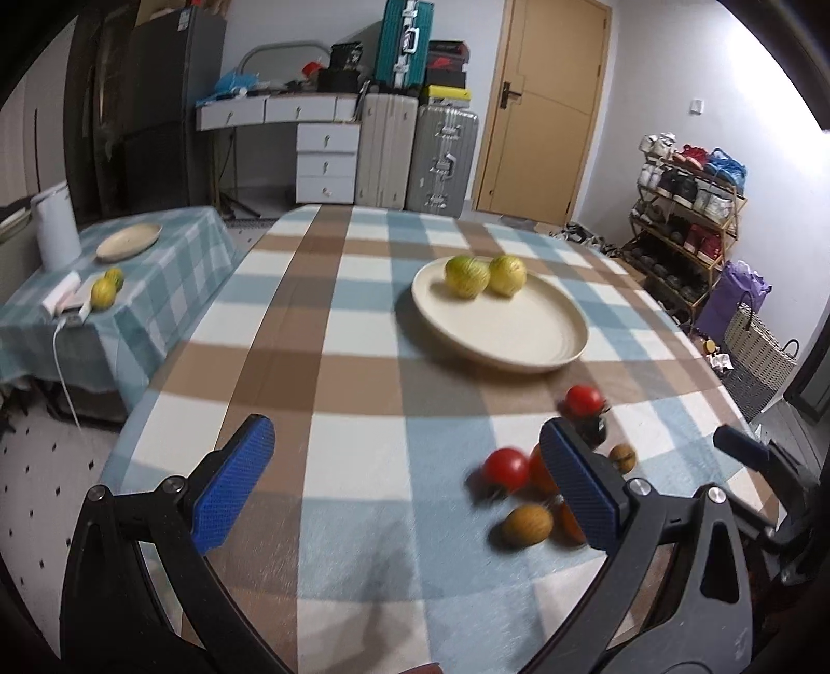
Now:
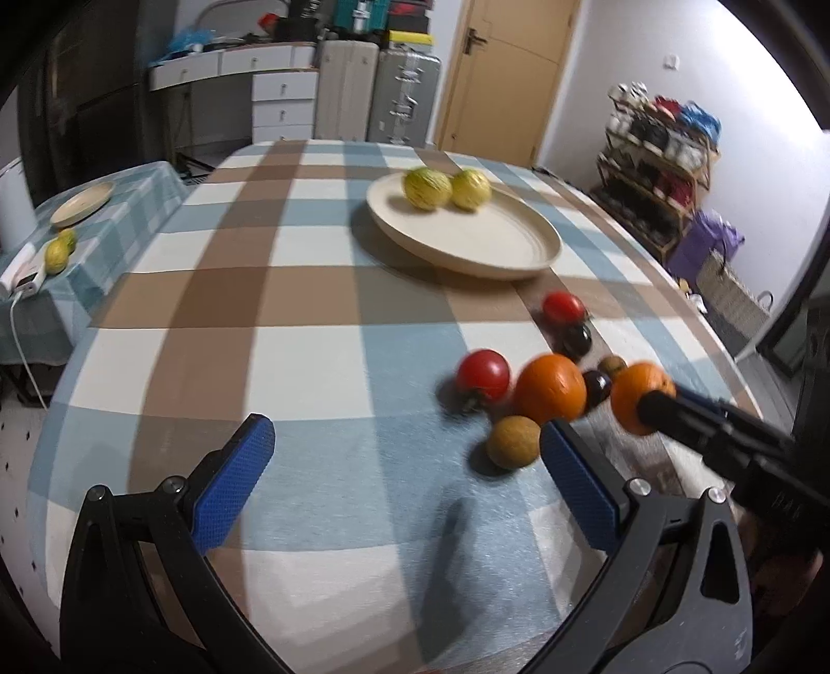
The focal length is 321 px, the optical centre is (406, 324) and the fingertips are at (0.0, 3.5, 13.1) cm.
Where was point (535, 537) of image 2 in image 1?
[538, 600]
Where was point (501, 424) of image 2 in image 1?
[518, 511]
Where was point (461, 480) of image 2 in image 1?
[480, 554]
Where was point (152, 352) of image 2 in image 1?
[215, 427]
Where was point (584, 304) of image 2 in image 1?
[604, 393]
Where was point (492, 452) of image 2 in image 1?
[508, 533]
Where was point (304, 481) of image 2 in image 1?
[349, 549]
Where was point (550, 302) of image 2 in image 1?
[572, 394]
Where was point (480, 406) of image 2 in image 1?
[502, 495]
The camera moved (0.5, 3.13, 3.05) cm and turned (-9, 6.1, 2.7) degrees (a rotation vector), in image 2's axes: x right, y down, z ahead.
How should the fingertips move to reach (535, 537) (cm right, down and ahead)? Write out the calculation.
Same point in image 1: (538, 600)
Lens distortion: too large to triangulate
Depth: about 11.9 cm
Right of the camera: about 6.2 cm
Down from the camera: about 10.2 cm
From the fingertips = (right, down, depth) - fingertips = (6.2, 10.2, 11.9) - (0.0, 3.5, 13.1) = (6.2, 6.7, -1.2) cm
Would closing now pinch that exact spot? no
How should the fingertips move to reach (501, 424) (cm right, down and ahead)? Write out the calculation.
Same point in image 1: (518, 511)
Lens distortion: too large to triangulate
Depth: about 14.2 cm
Right of the camera: about 4.5 cm
Down from the camera: about 4.7 cm
From the fingertips = (right, down, depth) - fingertips = (4.5, 4.7, 14.2) - (0.0, 3.5, 13.1) = (4.5, 1.2, 1.1) cm
Would closing now pinch that exact spot? maybe
